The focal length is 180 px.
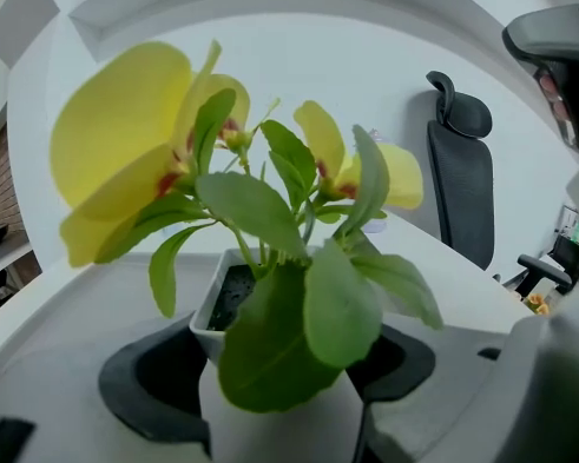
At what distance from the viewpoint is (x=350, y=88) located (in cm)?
40.6

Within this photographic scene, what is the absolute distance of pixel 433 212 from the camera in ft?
1.857

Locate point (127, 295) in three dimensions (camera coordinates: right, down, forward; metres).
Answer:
(-0.190, 0.079, 0.157)

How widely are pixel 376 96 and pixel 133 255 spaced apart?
0.686 metres

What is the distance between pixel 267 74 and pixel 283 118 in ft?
0.428

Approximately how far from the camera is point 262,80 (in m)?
0.377

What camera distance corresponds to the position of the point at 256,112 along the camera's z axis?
41.0 centimetres

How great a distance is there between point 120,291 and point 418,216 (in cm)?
79.0

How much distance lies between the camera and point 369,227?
1.114ft

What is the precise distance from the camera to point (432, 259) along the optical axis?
242 mm

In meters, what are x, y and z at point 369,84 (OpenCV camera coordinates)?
(0.241, -0.418, 0.402)

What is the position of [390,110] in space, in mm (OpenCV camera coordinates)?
(311, -357, 436)

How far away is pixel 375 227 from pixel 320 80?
41.1 cm

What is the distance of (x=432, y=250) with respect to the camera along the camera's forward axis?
26.8 centimetres

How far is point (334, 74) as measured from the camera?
1.270 ft

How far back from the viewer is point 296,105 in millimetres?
414
